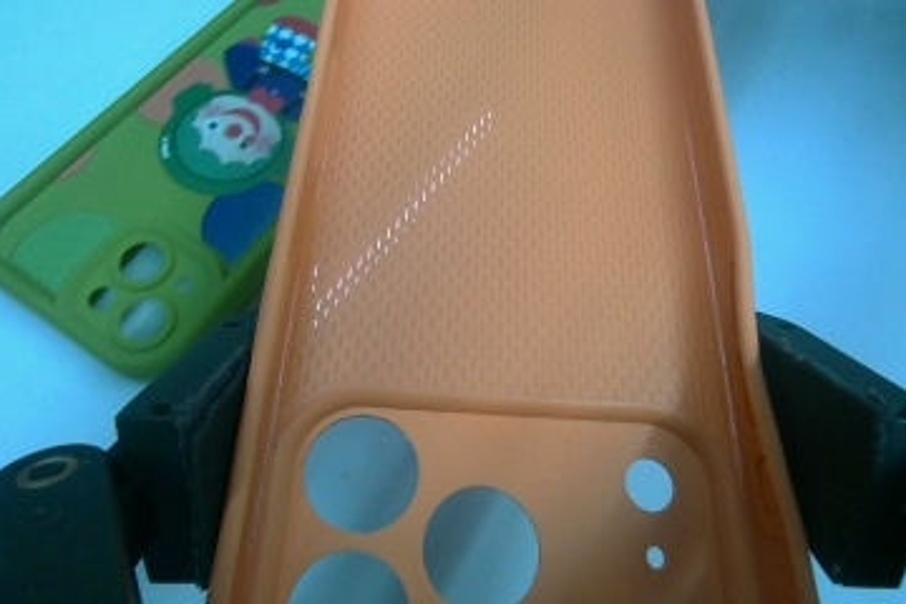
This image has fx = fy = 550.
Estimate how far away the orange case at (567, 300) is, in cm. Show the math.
Actual size ≈ 7.3 cm
Opposite edges: (264, 299), (750, 302)
Apparent size = √((750 − 264)² + (302 − 299)²) = 486 px
Distance from the camera = focal length × actual size ÷ apparent size = 550 × 7.3 ÷ 486 = 8.3 cm
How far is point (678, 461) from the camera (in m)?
0.080
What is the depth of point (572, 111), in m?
0.107
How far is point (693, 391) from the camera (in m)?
0.083
